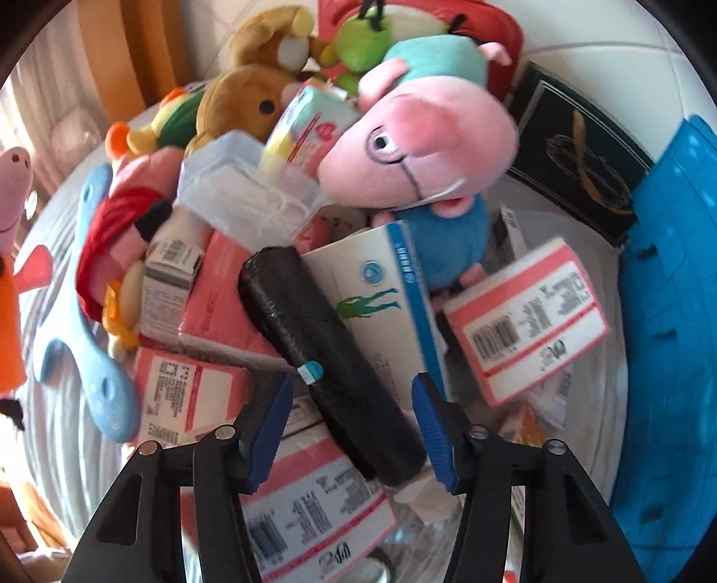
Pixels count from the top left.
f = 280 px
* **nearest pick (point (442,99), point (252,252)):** Point (442,99).
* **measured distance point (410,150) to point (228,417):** 0.170 m.
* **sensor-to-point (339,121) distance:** 0.150 m.
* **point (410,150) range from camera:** 0.110 m.
